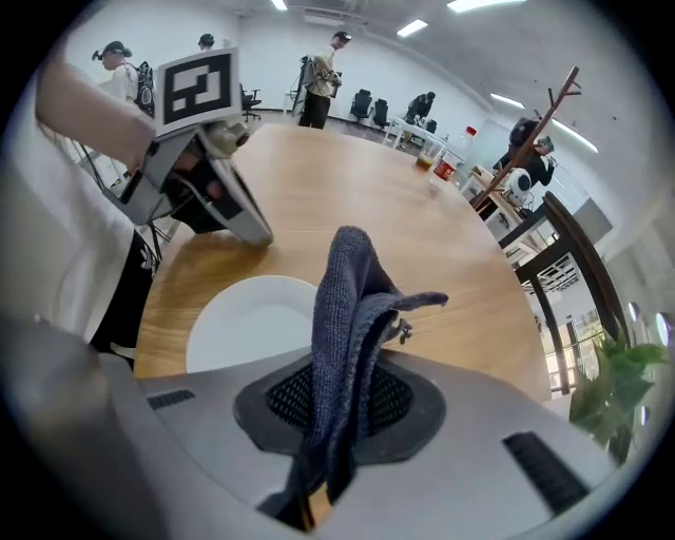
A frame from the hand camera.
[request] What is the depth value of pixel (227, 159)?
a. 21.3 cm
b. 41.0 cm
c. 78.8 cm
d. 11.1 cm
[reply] d. 11.1 cm
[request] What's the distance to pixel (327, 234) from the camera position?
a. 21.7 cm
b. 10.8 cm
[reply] a. 21.7 cm
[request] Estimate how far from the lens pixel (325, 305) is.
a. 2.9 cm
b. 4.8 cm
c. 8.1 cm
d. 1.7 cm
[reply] c. 8.1 cm
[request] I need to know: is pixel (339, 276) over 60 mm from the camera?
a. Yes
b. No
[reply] a. Yes
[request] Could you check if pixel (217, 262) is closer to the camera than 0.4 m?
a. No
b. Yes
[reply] b. Yes
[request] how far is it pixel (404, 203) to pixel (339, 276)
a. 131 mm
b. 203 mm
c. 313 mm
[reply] c. 313 mm
